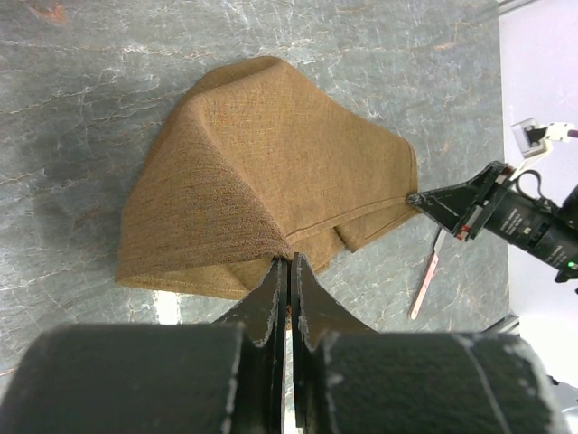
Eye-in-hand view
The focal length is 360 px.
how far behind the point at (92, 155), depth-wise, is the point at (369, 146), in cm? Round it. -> Something like 19 centimeters.
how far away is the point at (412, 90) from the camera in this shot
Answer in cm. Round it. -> 55 centimeters or so.
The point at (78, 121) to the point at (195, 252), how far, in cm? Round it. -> Straight line: 17 centimeters.
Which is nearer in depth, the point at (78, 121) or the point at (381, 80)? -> Looks like the point at (78, 121).
